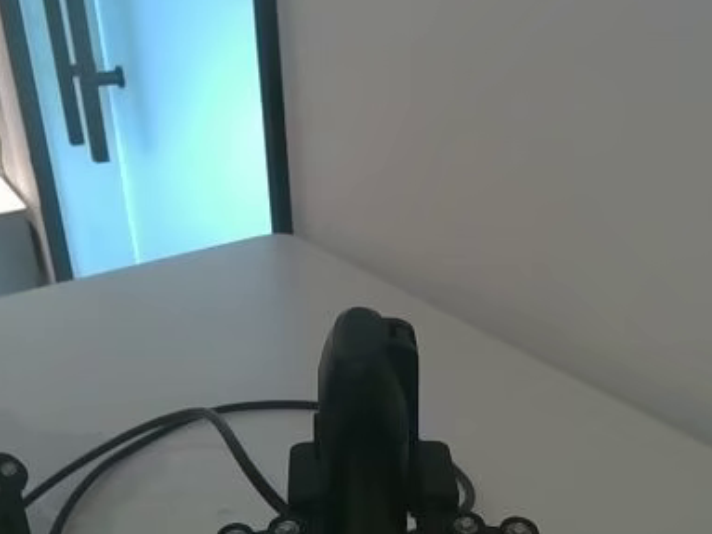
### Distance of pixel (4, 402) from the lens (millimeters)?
Approx. 483 mm

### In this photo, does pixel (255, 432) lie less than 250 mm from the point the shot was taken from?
Nope

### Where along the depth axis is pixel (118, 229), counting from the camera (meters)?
Approx. 1.541 m

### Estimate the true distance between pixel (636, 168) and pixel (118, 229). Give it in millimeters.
Approx. 1280 mm

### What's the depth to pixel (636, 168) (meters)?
Approx. 0.454 m

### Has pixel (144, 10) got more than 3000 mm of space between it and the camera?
Nope

